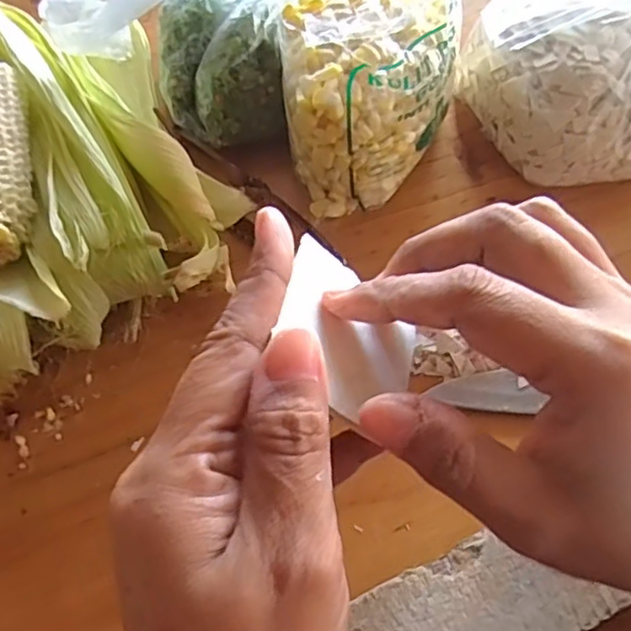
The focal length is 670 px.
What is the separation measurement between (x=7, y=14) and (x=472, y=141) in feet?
0.87

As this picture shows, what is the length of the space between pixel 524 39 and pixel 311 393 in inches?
10.72

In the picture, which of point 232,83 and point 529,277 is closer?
point 529,277

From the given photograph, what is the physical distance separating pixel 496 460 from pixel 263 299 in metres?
0.07

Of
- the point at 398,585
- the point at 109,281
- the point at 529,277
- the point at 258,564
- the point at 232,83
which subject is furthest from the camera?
the point at 232,83

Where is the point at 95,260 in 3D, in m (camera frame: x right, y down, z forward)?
(-0.102, -0.026, 0.311)

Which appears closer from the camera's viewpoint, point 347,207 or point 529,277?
point 529,277

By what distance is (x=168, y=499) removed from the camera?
15.8 centimetres

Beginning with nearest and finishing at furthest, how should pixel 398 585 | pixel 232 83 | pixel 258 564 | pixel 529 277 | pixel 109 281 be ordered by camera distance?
pixel 258 564 < pixel 529 277 < pixel 398 585 < pixel 109 281 < pixel 232 83

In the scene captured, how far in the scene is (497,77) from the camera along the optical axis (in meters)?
0.36

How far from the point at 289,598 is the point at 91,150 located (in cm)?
23.9

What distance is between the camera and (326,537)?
162 mm

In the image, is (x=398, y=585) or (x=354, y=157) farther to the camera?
(x=354, y=157)

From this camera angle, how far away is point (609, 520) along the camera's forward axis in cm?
17.6

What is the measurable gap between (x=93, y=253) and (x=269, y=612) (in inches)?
8.06

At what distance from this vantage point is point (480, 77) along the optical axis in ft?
1.20

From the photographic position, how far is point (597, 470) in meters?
0.17

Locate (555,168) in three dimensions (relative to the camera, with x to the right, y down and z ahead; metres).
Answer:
(0.131, -0.080, 0.355)

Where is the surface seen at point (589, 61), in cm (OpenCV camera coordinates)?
(14.3, -13.2, 33.6)

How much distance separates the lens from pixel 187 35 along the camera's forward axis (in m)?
0.36

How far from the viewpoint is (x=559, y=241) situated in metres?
0.19

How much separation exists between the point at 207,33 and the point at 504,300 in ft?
0.84

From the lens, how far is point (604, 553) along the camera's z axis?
0.18 meters
